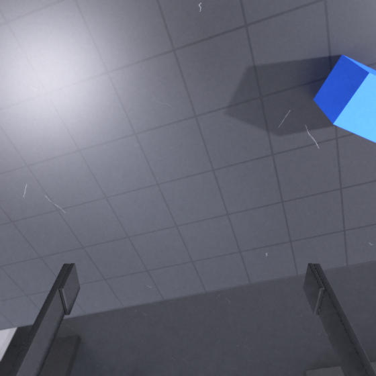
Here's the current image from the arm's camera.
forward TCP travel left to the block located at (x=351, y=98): 11.4 centimeters
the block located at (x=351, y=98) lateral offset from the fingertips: 10.8 centimeters right
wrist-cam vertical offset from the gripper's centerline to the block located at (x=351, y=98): 5.3 centimeters up
